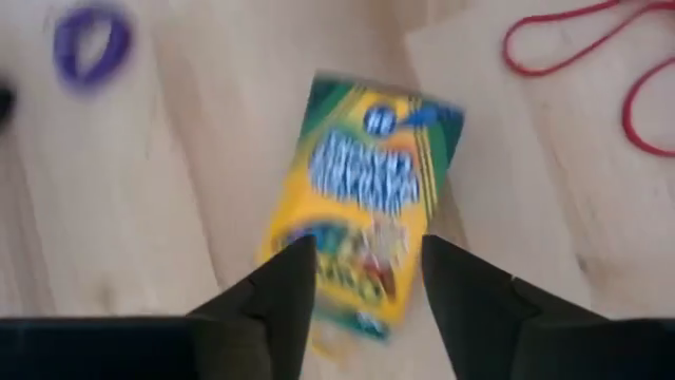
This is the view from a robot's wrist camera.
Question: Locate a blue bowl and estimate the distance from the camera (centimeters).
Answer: not in the image

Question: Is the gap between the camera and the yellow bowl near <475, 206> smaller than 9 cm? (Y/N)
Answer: not visible

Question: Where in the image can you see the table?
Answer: <138, 211>

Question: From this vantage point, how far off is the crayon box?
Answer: approx. 15.1 cm

